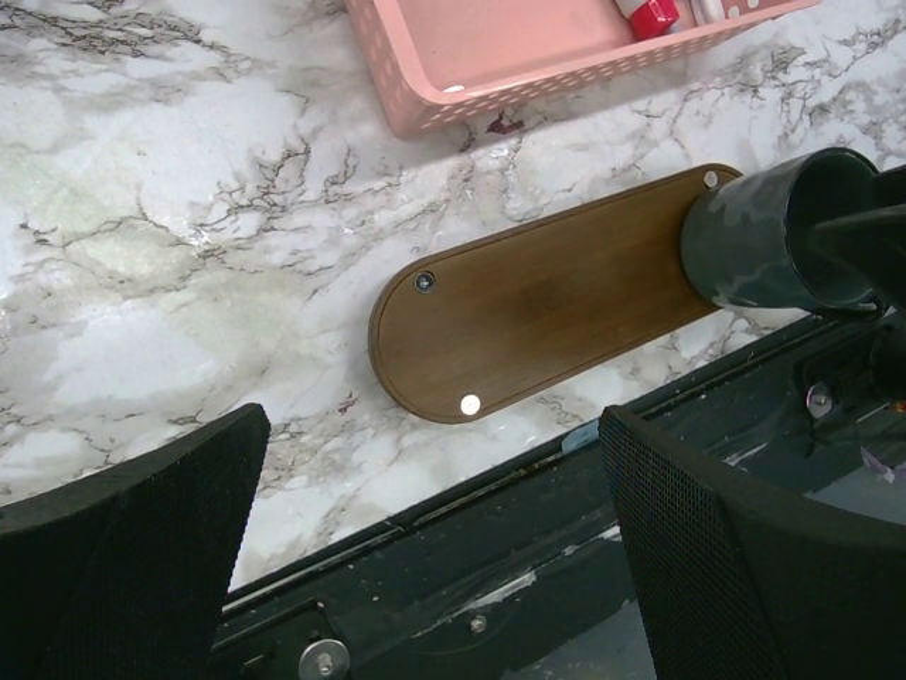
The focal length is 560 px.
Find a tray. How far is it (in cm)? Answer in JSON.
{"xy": [499, 318], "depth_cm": 33.5}
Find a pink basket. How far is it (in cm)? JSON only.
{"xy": [448, 60], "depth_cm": 34.3}
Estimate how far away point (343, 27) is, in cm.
32.1
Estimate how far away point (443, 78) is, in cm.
34.2
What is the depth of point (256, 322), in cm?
31.2
